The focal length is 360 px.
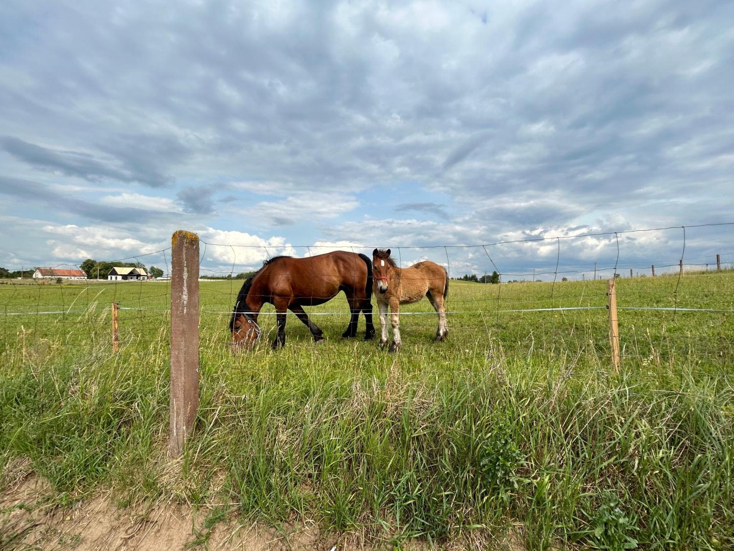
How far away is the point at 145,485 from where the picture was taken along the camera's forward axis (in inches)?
108

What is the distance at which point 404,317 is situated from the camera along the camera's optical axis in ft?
37.9

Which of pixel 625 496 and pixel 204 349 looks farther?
pixel 204 349

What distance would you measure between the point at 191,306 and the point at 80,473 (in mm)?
1526

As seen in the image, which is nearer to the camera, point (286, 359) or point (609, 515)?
point (609, 515)

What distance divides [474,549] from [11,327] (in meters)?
15.5

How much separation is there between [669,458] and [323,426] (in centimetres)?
245

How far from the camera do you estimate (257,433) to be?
2910mm

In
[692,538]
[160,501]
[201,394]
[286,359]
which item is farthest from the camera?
[286,359]

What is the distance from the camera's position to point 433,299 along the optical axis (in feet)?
28.6

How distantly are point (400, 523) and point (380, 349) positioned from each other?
14.9ft

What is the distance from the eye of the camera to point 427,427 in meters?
2.90

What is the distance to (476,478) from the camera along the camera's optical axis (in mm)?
2580

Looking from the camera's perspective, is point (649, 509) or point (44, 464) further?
point (44, 464)

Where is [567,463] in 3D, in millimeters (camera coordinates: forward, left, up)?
(2588, -1442, -1347)

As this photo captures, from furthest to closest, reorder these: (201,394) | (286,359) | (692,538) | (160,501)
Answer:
(286,359), (201,394), (160,501), (692,538)

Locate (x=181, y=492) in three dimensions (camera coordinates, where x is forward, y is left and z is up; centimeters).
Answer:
(270, 139, -163)

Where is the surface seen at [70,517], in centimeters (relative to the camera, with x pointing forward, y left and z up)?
(269, 221, -180)

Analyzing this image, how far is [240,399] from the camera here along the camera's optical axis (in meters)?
3.33

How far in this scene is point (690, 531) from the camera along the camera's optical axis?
2.18 m

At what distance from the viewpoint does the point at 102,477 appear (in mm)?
2857

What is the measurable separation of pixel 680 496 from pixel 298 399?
2.78 m

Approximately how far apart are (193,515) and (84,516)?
0.87 m
